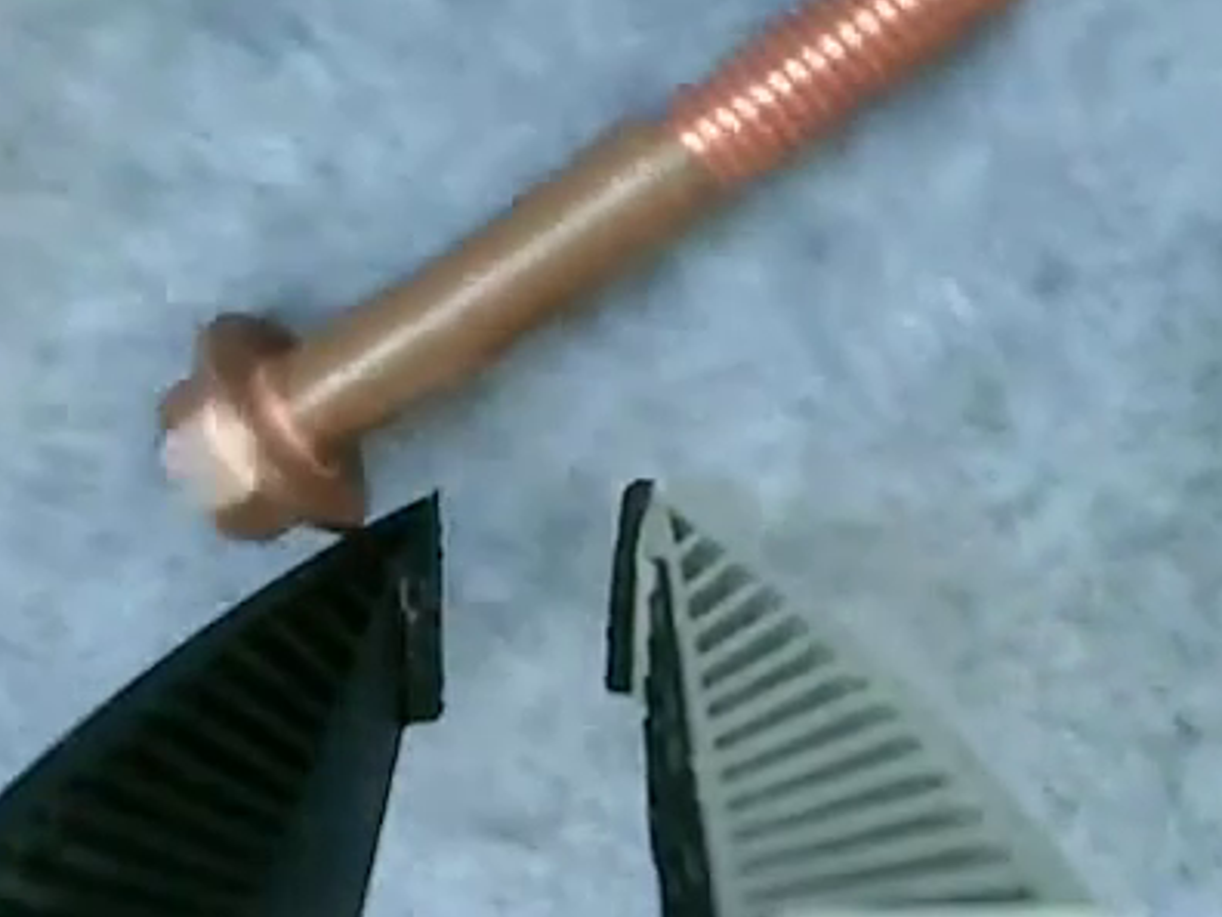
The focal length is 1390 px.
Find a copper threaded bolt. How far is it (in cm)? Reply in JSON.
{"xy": [270, 421], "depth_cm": 11.0}
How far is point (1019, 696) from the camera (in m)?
0.140
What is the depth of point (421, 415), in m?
0.121
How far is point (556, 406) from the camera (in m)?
0.121
